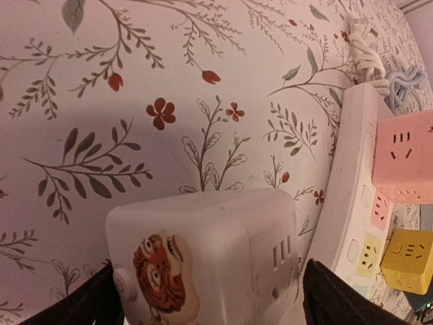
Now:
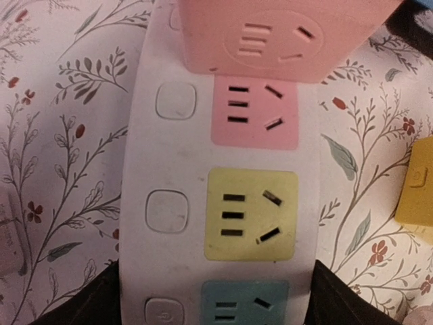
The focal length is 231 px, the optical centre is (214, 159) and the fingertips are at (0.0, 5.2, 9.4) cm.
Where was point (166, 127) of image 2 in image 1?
[362, 210]
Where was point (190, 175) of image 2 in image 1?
[362, 234]
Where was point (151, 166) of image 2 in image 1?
[355, 227]
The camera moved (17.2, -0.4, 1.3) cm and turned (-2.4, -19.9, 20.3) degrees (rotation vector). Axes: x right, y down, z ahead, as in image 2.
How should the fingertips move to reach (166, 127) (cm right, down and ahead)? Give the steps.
Match in image 1: (362, 210)
Lens distortion: too large to triangulate
Depth ≈ 8.3 cm
Right of the camera = (x − centre x) × depth ÷ focal length = (166 − 214) × 8.3 ÷ 231 = -1.7 cm
Down from the camera = (y − centre y) × depth ÷ focal length = (127 − 159) × 8.3 ÷ 231 = -1.1 cm
From the fingertips = (right, down, depth) − fingertips = (-1.7, -1.1, 8.3) − (0.0, 5.2, 9.4) = (-1.7, -6.3, -1.1) cm
Between the fingers? no
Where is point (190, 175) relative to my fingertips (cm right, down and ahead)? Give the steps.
Match in image 1: (362, 234)
Lens distortion: too large to triangulate
Depth ≈ 8.1 cm
Right of the camera = (x − centre x) × depth ÷ focal length = (190 − 214) × 8.1 ÷ 231 = -0.8 cm
Down from the camera = (y − centre y) × depth ÷ focal length = (175 − 159) × 8.1 ÷ 231 = 0.6 cm
From the fingertips = (right, down, depth) − fingertips = (-0.8, 0.6, 8.1) − (0.0, 5.2, 9.4) = (-0.8, -4.6, -1.3) cm
Between the fingers? no
